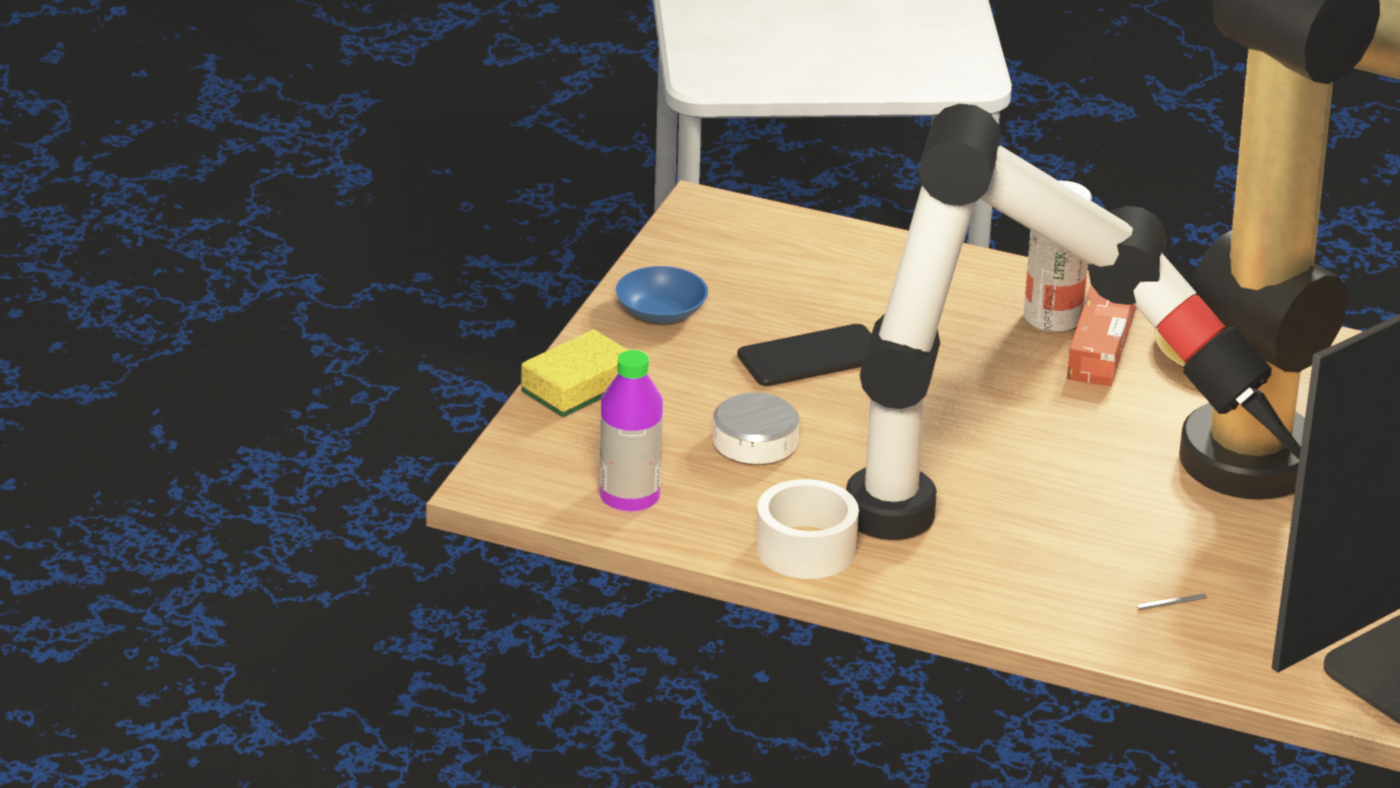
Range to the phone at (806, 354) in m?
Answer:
4.12
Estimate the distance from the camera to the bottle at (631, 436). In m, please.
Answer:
3.85
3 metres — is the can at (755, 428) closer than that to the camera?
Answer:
no
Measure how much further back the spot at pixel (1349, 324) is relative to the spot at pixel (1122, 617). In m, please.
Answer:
1.77
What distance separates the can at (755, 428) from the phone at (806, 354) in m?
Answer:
0.19
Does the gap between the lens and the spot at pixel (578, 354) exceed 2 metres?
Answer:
yes
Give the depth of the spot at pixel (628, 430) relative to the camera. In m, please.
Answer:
3.84
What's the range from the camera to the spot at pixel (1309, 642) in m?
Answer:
3.53
